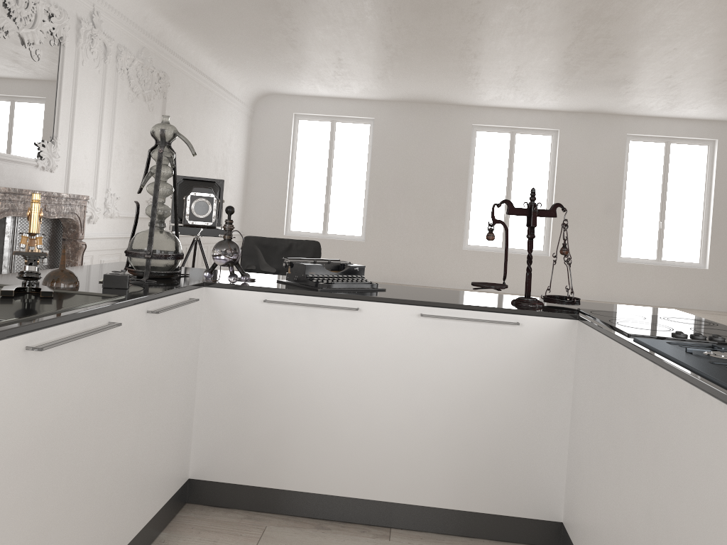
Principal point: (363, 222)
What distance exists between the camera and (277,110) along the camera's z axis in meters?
13.5

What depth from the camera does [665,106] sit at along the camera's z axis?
38.6 feet

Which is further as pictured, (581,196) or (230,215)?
(581,196)

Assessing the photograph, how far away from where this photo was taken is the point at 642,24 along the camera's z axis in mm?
7503

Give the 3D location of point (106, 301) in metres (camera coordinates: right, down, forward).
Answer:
(-0.73, 0.23, 1.79)

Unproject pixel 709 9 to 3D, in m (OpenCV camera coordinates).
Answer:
(3.79, -2.33, 6.88)

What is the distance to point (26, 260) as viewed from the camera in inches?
72.7

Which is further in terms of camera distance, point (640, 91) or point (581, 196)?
point (581, 196)

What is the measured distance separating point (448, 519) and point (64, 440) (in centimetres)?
149

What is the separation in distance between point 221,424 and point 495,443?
3.51 feet

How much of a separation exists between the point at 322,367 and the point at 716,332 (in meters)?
1.40

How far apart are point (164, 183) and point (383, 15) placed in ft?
19.7

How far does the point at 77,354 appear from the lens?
62.3 inches

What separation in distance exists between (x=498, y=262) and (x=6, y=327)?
12.2 meters

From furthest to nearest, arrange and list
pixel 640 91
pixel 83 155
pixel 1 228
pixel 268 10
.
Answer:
pixel 640 91
pixel 268 10
pixel 83 155
pixel 1 228

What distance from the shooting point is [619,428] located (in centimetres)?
182

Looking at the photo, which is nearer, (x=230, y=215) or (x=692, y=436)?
(x=692, y=436)

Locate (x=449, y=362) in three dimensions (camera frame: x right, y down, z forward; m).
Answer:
(0.33, 0.54, 2.41)

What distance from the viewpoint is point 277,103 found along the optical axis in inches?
530

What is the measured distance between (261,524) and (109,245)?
19.7 feet

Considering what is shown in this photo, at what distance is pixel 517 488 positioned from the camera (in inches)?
93.7

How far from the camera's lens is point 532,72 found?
1003 centimetres

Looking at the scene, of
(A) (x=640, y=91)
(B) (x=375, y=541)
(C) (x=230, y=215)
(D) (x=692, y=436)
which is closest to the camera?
(D) (x=692, y=436)
